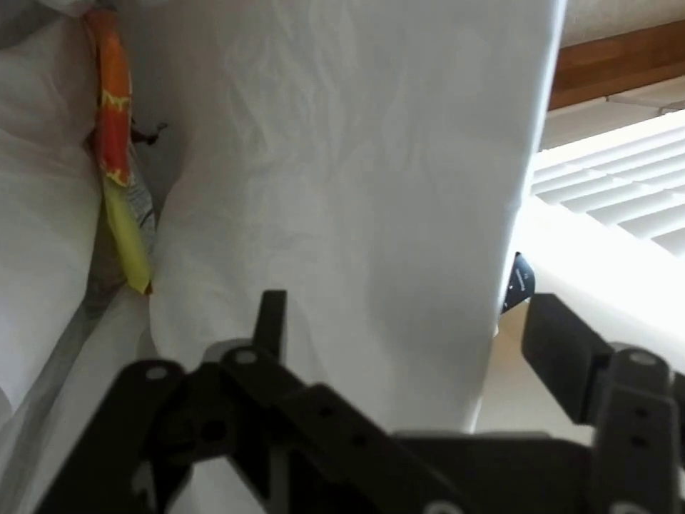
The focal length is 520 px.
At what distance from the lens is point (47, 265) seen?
21.2cm

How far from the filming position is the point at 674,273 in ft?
1.507

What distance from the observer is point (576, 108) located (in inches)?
49.83

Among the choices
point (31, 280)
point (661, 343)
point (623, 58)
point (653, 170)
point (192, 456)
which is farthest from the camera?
point (623, 58)

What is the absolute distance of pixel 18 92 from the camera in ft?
0.731

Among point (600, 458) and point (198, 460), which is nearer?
point (600, 458)

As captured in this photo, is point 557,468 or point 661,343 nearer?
point 557,468

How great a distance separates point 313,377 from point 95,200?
0.464ft

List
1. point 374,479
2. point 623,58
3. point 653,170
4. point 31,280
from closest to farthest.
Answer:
1. point 374,479
2. point 31,280
3. point 653,170
4. point 623,58

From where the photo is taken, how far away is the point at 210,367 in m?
0.119

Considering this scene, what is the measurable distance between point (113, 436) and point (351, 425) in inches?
1.63

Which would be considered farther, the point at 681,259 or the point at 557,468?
the point at 681,259

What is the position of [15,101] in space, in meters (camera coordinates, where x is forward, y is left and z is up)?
(0.221, 0.144, 0.068)

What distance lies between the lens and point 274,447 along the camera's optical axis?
96 millimetres

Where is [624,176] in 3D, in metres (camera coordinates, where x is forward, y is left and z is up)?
(0.654, -0.337, 0.096)

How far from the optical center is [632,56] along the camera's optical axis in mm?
1300

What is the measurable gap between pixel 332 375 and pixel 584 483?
10.7cm

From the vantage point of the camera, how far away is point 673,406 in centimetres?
9.9

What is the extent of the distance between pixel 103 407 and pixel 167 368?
1.6cm

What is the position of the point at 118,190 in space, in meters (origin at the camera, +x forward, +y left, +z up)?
(0.243, 0.107, 0.032)

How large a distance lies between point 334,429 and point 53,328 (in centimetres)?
17.5

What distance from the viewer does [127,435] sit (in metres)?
0.089
